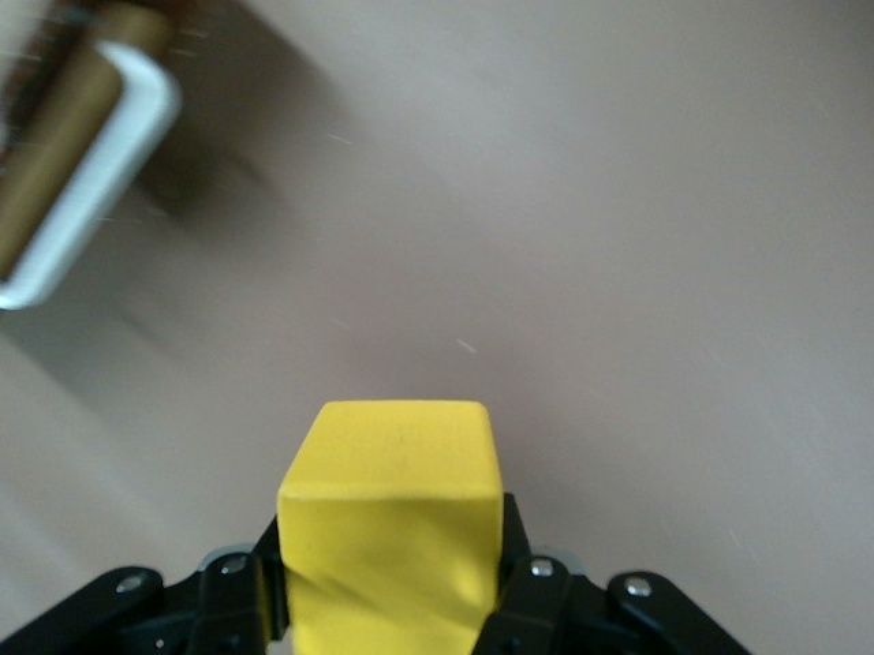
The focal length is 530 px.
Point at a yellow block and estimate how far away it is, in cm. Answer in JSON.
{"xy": [392, 494], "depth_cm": 11.4}
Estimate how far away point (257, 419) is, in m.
0.456
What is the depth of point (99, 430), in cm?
47.7
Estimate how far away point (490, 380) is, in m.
0.425
